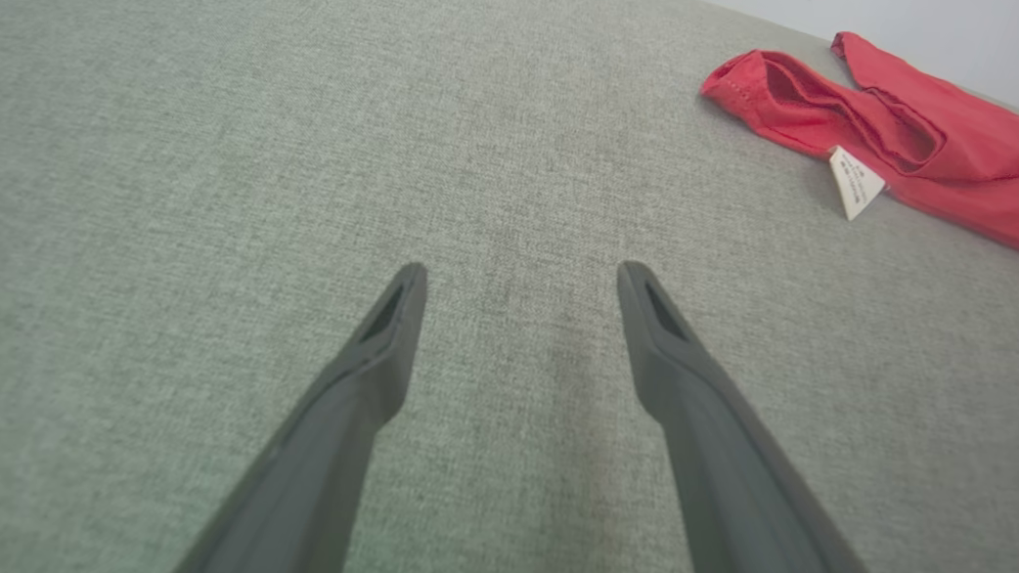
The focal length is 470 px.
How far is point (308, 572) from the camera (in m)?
0.058
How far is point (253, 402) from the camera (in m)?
0.109
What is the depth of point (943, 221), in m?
0.197
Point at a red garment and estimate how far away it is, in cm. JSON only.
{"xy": [966, 158], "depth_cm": 19.5}
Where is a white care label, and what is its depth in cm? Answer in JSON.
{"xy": [862, 183], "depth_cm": 18.6}
